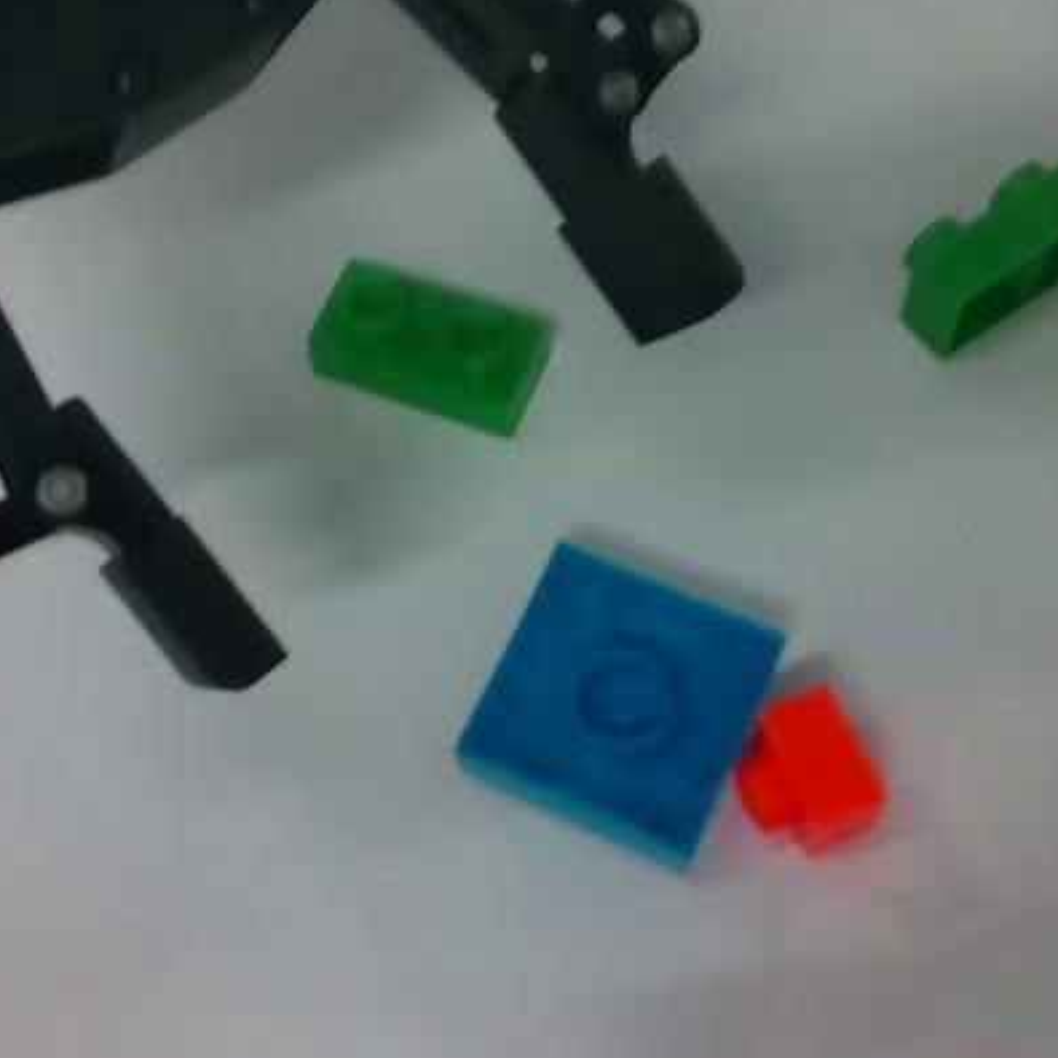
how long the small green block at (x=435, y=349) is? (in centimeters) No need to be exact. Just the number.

3

